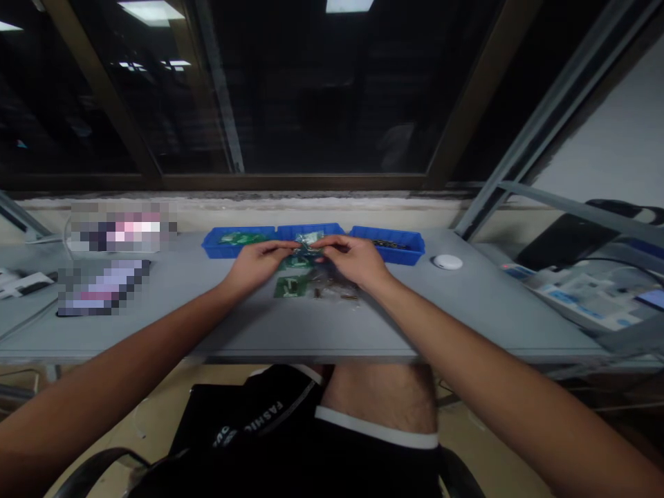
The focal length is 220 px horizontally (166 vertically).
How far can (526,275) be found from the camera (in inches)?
21.40

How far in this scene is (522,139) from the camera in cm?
46.6

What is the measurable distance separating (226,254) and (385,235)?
0.357 m

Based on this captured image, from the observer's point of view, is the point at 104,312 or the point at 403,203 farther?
the point at 403,203

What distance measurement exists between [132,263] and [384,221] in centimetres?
61.0

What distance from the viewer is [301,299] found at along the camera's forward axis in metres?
0.361

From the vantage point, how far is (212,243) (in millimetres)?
434

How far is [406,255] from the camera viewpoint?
0.455 meters

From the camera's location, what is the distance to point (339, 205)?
0.591 metres

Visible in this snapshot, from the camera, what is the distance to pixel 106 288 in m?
0.336

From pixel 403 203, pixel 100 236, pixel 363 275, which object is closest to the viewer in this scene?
pixel 363 275

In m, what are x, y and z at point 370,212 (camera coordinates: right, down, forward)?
(0.102, -0.132, 0.613)

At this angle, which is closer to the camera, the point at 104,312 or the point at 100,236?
the point at 104,312

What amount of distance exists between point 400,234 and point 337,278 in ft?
0.716

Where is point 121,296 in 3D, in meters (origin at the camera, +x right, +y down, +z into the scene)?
(-0.400, 0.120, 0.361)

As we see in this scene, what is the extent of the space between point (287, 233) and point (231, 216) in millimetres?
193

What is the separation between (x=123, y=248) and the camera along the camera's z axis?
1.390 ft

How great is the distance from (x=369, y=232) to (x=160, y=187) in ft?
1.859

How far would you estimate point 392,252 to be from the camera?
455 mm

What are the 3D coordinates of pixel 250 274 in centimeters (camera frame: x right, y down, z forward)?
(-11.8, 5.0, 30.2)

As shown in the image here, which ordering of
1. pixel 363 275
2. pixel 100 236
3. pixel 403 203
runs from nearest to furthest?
pixel 363 275 < pixel 100 236 < pixel 403 203

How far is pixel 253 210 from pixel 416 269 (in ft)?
1.431

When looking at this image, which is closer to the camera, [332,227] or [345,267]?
[345,267]
